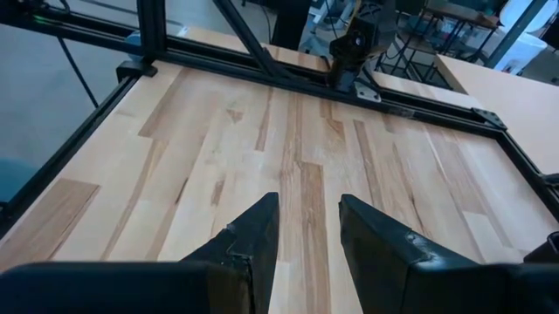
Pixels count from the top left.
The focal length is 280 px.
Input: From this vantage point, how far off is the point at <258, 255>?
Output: 6.9 cm
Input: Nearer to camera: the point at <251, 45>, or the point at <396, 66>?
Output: the point at <251, 45>
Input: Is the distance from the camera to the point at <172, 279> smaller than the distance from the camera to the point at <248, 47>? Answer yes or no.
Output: yes
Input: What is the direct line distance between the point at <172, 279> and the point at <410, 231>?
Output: 6.0 cm
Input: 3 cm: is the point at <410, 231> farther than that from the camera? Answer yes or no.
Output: yes
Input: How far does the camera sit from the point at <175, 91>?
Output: 46.9 cm
